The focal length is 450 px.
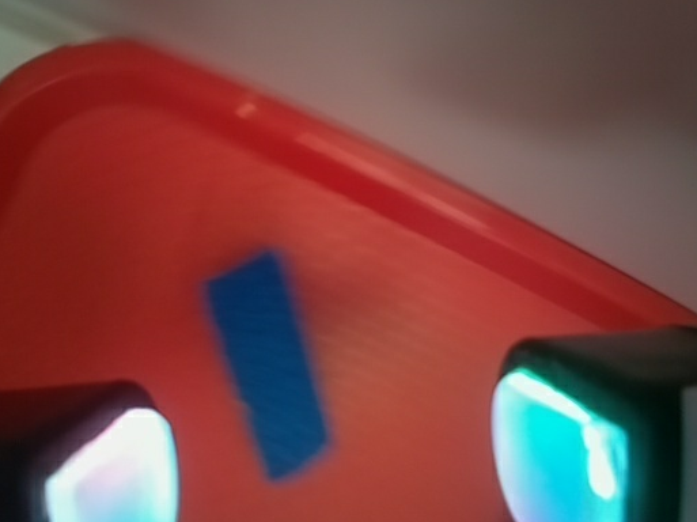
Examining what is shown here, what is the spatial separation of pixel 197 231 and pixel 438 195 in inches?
3.36

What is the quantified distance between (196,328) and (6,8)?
0.135 m

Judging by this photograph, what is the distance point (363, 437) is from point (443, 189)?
0.308ft

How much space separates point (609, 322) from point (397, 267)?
8.7 cm

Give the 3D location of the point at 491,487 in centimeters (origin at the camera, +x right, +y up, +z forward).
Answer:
(5.5, -8.7, 17.0)

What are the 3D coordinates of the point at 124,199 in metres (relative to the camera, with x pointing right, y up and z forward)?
(-0.078, 0.021, 0.152)

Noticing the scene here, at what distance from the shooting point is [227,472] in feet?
0.515

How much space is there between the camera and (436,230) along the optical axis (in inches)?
6.44

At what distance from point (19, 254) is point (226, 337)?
80mm

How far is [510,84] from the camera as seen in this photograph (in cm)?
17.1

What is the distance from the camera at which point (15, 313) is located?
147 mm

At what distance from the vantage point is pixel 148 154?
6.02 inches

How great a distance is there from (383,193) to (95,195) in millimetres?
100

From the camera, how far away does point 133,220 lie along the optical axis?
15.3cm

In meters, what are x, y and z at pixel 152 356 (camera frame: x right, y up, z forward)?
(-0.068, -0.033, 0.153)

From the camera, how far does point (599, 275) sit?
167 millimetres

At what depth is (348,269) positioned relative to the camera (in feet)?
0.533

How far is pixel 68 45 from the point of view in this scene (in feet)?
0.483
